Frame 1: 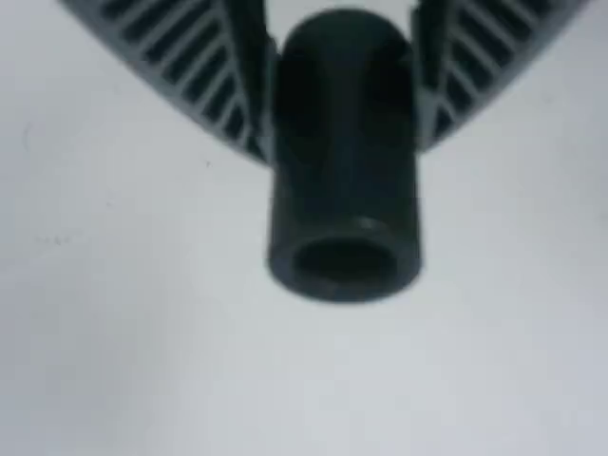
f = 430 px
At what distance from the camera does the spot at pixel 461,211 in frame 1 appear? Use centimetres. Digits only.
24.7
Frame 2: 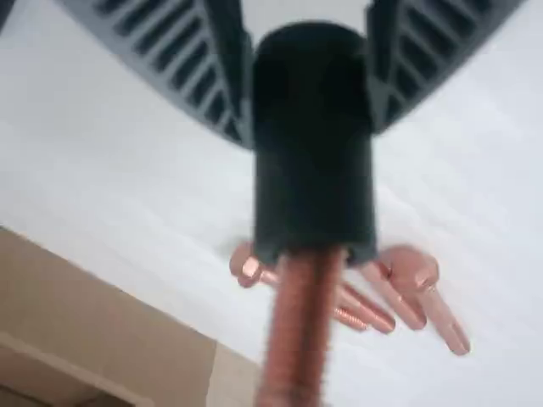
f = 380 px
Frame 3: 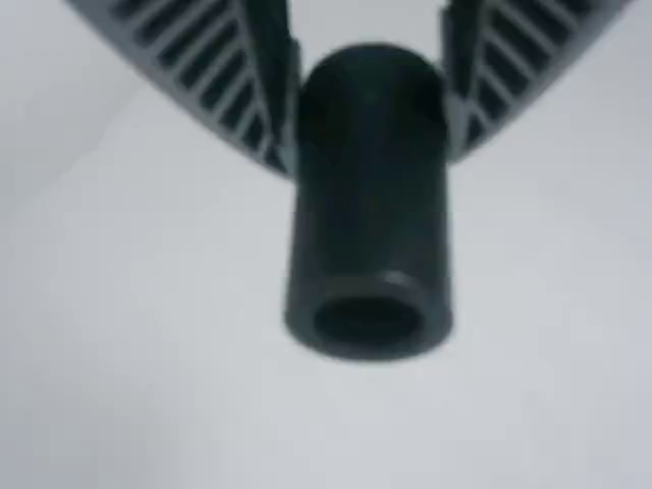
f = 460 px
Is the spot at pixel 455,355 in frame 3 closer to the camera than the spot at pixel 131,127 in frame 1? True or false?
False.
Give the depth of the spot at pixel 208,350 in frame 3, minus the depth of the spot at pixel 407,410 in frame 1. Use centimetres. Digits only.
-4.7
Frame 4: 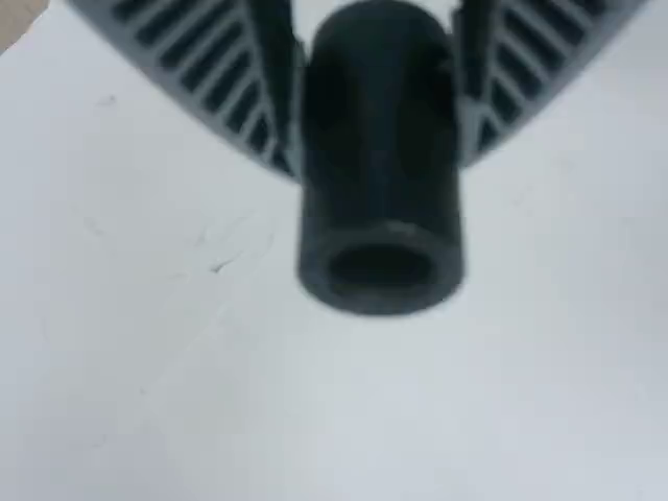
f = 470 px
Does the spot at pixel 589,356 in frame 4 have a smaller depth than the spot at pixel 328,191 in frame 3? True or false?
False.
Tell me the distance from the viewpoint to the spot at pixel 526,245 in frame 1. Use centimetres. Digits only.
25.9
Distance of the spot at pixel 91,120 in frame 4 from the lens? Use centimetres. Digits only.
21.3
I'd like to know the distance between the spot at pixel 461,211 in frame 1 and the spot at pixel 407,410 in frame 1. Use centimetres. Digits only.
14.3
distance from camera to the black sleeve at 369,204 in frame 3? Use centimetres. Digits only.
8.5
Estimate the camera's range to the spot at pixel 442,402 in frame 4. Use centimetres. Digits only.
26.9
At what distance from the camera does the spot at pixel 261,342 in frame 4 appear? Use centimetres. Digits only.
24.1
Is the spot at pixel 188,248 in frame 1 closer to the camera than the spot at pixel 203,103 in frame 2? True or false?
False.
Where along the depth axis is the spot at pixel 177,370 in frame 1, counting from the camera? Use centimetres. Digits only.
26.7
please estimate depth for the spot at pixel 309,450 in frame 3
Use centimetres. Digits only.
27.5
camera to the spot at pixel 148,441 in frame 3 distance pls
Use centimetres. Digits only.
27.2
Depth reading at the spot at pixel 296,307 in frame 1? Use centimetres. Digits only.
26.0
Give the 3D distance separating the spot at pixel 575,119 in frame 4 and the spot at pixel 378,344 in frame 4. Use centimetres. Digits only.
17.6
